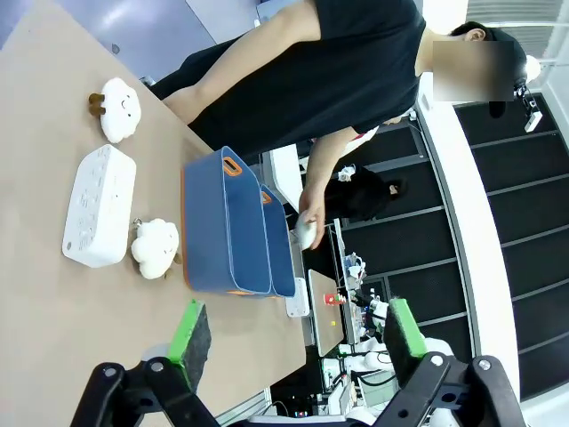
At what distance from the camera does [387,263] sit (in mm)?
4462

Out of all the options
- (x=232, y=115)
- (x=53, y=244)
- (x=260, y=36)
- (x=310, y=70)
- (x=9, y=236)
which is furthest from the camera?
(x=232, y=115)

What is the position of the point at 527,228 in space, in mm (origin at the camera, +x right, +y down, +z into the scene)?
(3332, 134, 3532)

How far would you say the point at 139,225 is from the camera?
450 mm

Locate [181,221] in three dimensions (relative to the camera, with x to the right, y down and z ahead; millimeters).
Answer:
(-187, 5, 569)

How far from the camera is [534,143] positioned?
3741 mm

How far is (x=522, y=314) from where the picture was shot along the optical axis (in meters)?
3.23

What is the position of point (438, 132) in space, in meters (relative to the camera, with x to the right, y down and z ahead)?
(2.347, -1.310, 4.404)

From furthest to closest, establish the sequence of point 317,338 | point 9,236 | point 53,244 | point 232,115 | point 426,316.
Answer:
point 426,316 > point 317,338 > point 232,115 > point 53,244 > point 9,236

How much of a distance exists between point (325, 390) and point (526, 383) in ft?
10.33

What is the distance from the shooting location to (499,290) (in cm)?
347.1

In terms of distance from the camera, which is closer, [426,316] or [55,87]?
[55,87]

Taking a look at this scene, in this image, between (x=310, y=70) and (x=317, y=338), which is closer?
(x=310, y=70)

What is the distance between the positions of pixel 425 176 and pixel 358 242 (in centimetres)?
144.2

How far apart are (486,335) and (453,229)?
154.5cm

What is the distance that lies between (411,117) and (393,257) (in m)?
2.27

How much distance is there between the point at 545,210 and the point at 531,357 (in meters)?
2.01

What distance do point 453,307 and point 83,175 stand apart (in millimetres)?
4582

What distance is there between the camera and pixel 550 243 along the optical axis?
10.847ft

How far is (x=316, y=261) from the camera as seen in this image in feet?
16.15

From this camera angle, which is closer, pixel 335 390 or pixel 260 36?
pixel 260 36

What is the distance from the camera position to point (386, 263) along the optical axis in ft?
14.66

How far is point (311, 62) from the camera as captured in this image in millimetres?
662
